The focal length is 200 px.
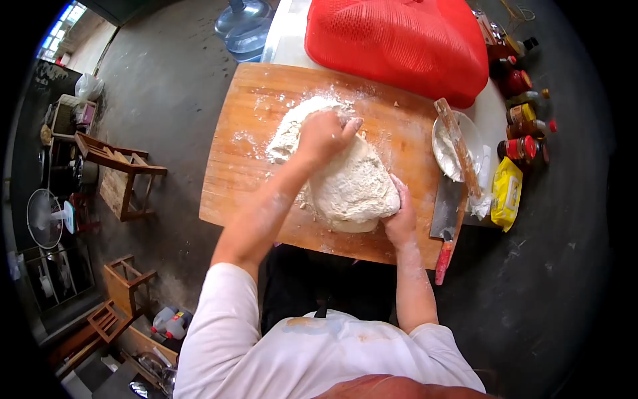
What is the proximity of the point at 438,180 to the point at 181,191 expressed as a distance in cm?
120.8

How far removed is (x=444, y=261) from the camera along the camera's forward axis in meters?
0.423

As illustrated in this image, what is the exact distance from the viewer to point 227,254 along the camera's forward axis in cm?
27.5

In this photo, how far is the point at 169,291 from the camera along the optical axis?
1.031 metres

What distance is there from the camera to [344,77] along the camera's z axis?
1.358ft

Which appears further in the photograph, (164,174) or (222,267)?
(164,174)

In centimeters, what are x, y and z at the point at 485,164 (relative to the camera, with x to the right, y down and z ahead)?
(50.4, -10.3, 42.3)

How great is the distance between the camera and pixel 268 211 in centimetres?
29.2

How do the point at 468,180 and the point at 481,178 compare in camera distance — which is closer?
the point at 468,180

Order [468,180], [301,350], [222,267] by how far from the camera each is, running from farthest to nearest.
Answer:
1. [468,180]
2. [222,267]
3. [301,350]

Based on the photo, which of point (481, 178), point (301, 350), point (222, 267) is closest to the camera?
point (301, 350)

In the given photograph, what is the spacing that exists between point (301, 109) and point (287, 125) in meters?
0.053

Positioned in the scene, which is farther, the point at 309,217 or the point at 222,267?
the point at 309,217

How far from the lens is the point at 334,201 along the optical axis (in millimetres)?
362

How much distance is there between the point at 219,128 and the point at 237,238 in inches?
11.67

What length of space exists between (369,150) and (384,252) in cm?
24.1

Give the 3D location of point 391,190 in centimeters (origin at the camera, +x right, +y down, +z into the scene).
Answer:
(14.6, -1.7, 35.5)

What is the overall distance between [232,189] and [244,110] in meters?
0.189

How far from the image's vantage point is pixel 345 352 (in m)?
0.213

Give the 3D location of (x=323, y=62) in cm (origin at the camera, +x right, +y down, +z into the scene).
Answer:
(2.7, -33.6, 41.5)

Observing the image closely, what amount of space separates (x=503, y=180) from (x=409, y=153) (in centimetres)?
36.3

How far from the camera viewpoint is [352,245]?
444 millimetres

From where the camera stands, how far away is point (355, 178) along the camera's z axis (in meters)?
0.347
